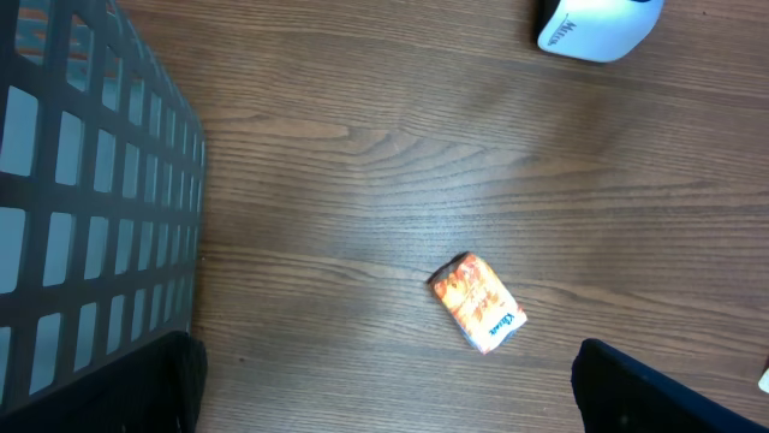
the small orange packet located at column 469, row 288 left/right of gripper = Right
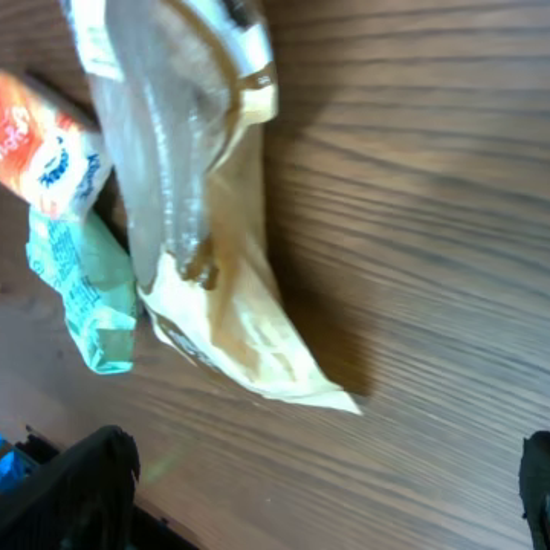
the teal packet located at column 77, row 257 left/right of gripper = Left
